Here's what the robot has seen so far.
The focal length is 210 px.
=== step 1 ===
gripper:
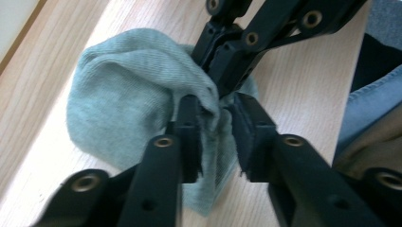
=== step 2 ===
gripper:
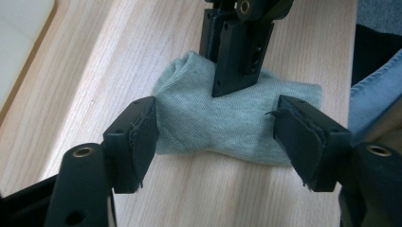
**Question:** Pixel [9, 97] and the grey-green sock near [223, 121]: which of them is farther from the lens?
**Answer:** pixel [9, 97]

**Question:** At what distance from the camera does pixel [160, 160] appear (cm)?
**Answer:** roughly 12.5 centimeters

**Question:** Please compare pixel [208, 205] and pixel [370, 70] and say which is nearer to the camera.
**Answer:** pixel [208, 205]

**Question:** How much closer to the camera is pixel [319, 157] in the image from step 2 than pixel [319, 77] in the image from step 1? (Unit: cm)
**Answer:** 6.8 centimeters

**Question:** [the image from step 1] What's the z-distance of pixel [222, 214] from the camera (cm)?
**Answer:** roughly 11.8 centimeters

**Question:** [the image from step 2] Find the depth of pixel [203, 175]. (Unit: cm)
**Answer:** roughly 12.1 centimeters

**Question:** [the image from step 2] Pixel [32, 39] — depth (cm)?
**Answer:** roughly 14.9 centimeters

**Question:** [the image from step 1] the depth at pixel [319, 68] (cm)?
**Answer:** roughly 13.7 centimeters

